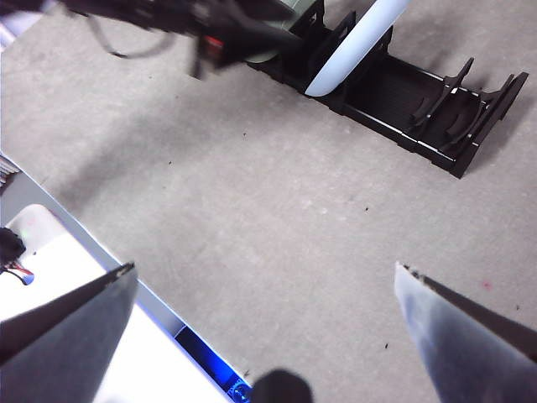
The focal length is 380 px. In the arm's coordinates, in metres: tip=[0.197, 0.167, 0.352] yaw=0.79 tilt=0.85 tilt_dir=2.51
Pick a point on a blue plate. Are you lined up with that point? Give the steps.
Blue plate: pixel (357, 38)
Spot straight below the gripper: (318, 355)
Offset right in the image ≈ 0.059 m
Offset up in the image ≈ 0.278 m
Image right, in the arm's axes = (cos(yaw), sin(yaw)) = (cos(0.79), sin(0.79)) = (0.704, 0.710)
Image up, in the arm's axes = (-sin(yaw), cos(yaw)) = (-0.710, 0.704)
Move = offset right × image right + offset up × image up = 0.059 × (0.704, 0.710) + 0.278 × (-0.710, 0.704) = (-0.156, 0.238) m
New position = tip + move = (0.197, 0.167) + (-0.156, 0.238) = (0.041, 0.405) m
Length of the move = √((-0.156)² + 0.238²) = 0.285 m
Lined up (within 0.02 m)? 0.285 ≥ 0.02, so no
